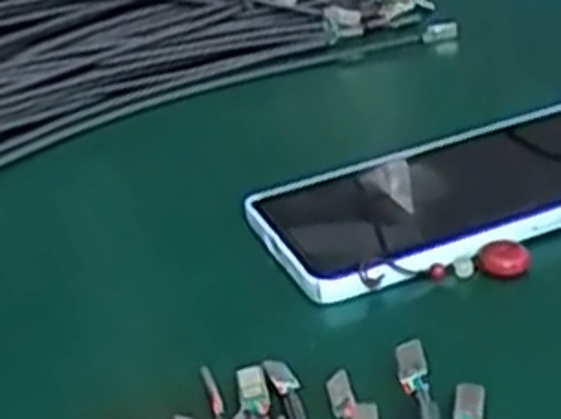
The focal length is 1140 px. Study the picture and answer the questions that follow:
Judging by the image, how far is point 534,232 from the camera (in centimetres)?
41.8

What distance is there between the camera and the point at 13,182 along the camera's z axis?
54.4cm

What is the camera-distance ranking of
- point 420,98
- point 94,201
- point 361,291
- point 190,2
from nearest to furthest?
point 361,291 → point 94,201 → point 420,98 → point 190,2

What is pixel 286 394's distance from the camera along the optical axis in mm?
351

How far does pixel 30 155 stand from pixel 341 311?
216 millimetres

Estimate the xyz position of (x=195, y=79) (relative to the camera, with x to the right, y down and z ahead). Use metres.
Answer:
(-0.044, -0.067, 0.603)

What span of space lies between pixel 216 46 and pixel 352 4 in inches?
3.18

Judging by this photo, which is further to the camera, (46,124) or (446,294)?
(46,124)

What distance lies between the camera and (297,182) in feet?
1.538

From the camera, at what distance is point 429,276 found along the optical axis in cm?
40.6

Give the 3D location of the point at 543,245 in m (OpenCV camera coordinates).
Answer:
(0.099, 0.013, 0.425)

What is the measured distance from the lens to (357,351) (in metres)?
0.409

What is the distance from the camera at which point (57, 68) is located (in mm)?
605

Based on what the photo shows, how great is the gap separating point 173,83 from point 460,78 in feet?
0.489

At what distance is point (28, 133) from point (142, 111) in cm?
5.9

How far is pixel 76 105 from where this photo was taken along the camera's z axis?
1.940 ft

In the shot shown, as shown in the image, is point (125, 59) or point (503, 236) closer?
point (503, 236)

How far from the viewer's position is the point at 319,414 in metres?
0.342

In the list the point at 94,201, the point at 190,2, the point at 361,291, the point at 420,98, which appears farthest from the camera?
the point at 190,2

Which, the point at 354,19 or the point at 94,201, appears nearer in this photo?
the point at 94,201

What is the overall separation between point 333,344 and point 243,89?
229mm

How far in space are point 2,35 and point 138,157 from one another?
0.127m

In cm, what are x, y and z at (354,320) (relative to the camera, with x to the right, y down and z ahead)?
(2.6, 3.9, 40.3)
